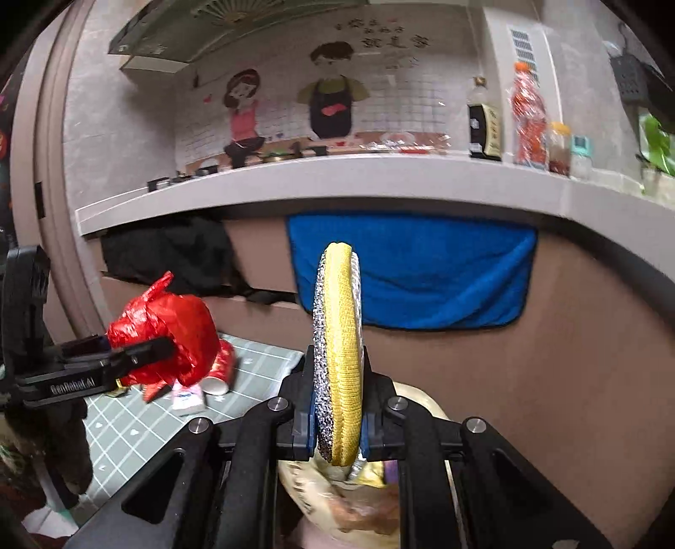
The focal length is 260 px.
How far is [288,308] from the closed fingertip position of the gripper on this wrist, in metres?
0.327

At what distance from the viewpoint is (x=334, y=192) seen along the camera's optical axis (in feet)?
1.029

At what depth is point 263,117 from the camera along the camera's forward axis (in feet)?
2.720

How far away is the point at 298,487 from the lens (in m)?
0.234

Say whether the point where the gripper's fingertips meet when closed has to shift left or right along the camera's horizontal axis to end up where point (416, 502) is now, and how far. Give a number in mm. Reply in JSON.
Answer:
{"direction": "right", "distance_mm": 17}

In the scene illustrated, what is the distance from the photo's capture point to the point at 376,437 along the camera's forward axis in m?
0.070

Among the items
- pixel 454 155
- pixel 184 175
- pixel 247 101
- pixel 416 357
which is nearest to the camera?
pixel 416 357

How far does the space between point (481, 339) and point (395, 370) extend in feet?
0.521

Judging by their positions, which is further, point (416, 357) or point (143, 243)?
point (143, 243)

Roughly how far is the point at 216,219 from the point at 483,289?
0.440 metres

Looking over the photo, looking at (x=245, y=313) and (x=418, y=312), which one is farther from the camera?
(x=245, y=313)

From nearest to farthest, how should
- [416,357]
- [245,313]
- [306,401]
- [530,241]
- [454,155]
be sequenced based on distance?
[306,401] → [530,241] → [416,357] → [245,313] → [454,155]

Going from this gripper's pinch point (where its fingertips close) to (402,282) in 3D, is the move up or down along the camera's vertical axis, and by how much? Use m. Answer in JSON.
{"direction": "up", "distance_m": 0.043}

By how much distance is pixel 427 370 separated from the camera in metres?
0.414

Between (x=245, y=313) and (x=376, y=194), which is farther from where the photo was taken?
(x=245, y=313)

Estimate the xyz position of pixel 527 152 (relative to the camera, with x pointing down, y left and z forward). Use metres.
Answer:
(-0.284, -0.405, 0.382)

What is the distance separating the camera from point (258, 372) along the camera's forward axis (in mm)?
427

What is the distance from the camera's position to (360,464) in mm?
290

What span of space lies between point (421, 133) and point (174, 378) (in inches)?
34.97

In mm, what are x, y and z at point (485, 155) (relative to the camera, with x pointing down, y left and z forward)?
(-317, -360, 493)

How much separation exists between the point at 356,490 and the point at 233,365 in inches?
11.80

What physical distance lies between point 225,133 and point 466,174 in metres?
1.038

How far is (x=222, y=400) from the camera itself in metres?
0.368

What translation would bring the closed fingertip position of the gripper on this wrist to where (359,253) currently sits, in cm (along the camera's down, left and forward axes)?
(-8.2, -3.1, 22.2)

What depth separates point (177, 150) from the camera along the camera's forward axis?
39.17 inches

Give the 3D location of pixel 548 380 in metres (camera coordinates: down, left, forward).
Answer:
(0.134, -0.304, 0.261)

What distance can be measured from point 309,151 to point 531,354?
900 mm
